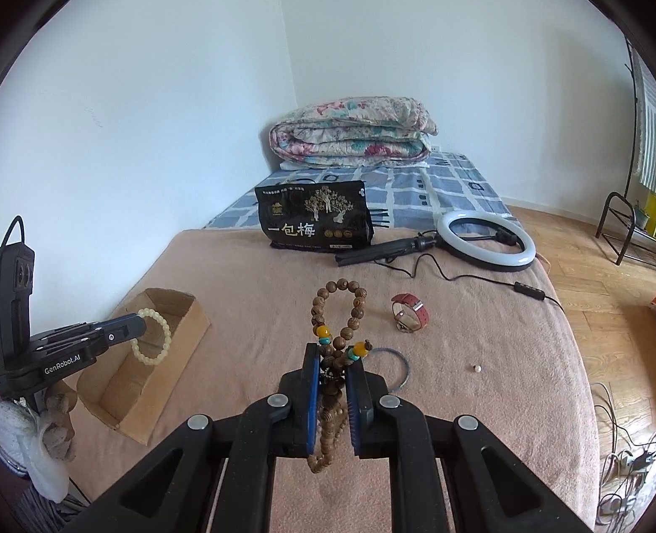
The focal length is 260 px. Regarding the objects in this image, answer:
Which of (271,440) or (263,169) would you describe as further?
(263,169)

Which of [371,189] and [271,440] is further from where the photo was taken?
[371,189]

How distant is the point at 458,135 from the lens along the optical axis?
1257 mm

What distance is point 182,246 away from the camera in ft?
2.16

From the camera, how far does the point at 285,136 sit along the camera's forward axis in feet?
3.53

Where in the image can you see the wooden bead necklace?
[339, 302]

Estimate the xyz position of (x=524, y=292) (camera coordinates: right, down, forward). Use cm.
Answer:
(36.5, 4.2, 37.8)

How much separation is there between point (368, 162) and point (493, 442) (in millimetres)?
1167

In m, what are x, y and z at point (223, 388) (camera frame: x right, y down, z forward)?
(-0.147, 0.168, 0.312)

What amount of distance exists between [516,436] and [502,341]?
0.15 metres

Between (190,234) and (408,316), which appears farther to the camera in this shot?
(190,234)

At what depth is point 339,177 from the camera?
101.1 cm

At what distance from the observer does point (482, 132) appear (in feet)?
3.91

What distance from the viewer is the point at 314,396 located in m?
0.08

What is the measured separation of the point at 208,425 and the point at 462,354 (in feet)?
1.13

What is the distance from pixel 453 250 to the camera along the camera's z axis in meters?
0.49

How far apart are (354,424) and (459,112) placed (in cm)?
164.7

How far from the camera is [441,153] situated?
129.1 centimetres
